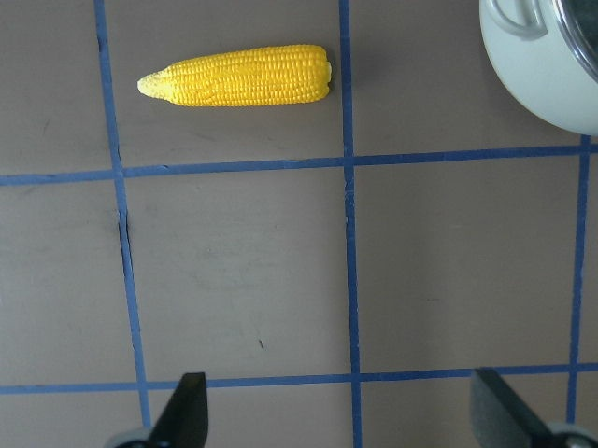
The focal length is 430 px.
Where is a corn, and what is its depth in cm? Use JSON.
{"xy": [291, 74], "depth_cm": 38.7}
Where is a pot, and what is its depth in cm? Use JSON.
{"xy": [540, 42], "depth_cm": 32.3}
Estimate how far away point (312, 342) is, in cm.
47.4
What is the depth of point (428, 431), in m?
0.489
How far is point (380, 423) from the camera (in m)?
0.488
